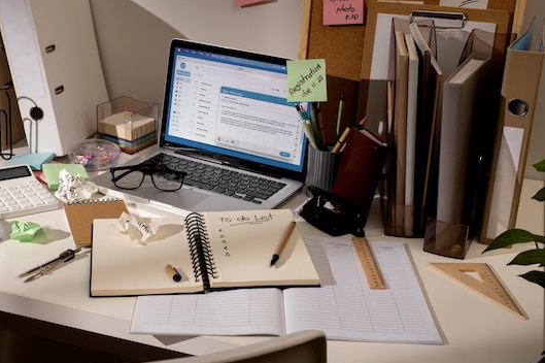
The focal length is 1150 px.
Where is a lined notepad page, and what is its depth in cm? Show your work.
Location: (307, 305)
Opposite edges: (134, 318), (421, 293)
Apparent size = √((421 - 134)² + (318 - 293)²) = 288 px
True size ≈ 38.3 cm
Distance = focal length · true size / apparent size = 1150 · 38.3 / 288 = 152.9 cm
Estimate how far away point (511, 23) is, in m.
1.797
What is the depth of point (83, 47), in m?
2.043
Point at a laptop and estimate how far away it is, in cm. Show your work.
Location: (225, 132)
Opposite edges: (206, 210), (243, 52)
Apparent size = √((243 - 206)² + (210 - 52)²) = 162 px
True size ≈ 26.7 cm
Distance = focal length · true size / apparent size = 1150 · 26.7 / 162 = 189.5 cm
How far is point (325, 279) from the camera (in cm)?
159.1
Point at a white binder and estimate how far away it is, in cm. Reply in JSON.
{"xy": [52, 59], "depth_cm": 193.9}
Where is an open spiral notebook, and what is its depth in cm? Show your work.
Location: (200, 255)
Opposite edges: (91, 261), (305, 249)
Apparent size = √((305 - 91)² + (261 - 249)²) = 214 px
True size ≈ 30.3 cm
Distance = focal length · true size / apparent size = 1150 · 30.3 / 214 = 162.8 cm
